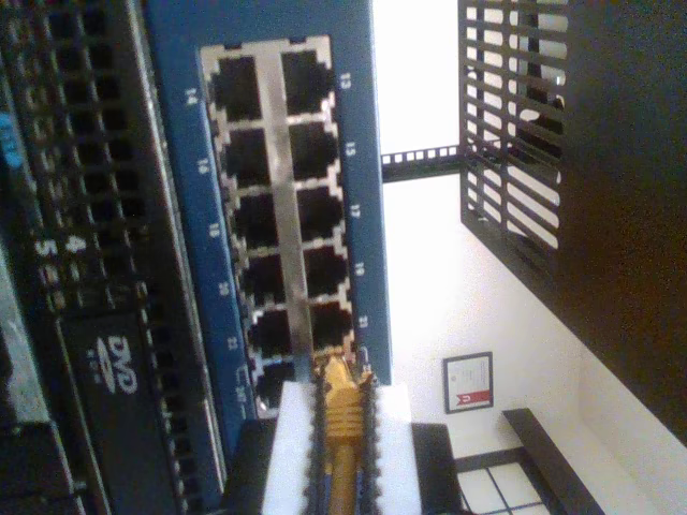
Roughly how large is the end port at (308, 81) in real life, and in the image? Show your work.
Real size ≈ 1.2 cm
Endpoints: (305, 51), (312, 112)
Size in pixels = sqrt((312 - 305)^2 + (112 - 51)^2) = 61 px
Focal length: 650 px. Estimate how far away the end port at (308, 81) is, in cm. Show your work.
Depth = focal length * real size / size in pixels = 650 * 1.2 / 61 = 12.8 cm
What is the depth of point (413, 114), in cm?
263.5
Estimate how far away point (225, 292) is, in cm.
14.5
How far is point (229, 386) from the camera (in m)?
0.154
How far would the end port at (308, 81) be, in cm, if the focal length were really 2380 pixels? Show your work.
Depth = focal length * real size / size in pixels = 2380 * 1.2 / 61 = 46.8 cm
